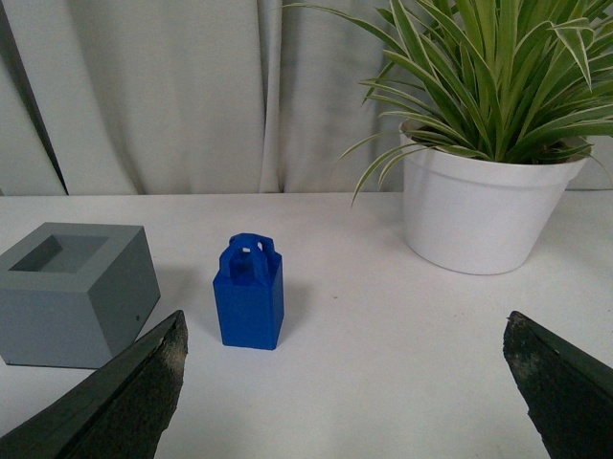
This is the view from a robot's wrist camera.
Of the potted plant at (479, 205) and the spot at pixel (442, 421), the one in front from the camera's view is the spot at pixel (442, 421).
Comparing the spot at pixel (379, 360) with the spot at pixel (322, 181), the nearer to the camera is the spot at pixel (379, 360).
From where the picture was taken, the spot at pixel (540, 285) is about sixteen inches away.
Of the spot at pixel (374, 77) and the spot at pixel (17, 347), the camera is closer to the spot at pixel (17, 347).
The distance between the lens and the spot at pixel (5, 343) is eleven inches.
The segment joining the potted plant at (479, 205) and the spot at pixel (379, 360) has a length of seven inches.
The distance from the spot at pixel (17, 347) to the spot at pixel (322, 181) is seventeen inches.
